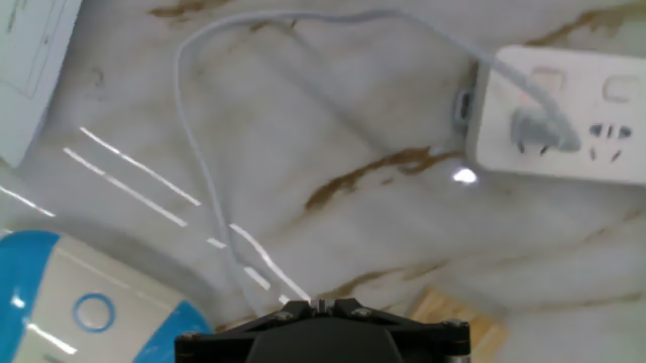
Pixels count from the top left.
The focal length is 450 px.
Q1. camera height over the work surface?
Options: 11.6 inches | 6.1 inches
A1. 11.6 inches

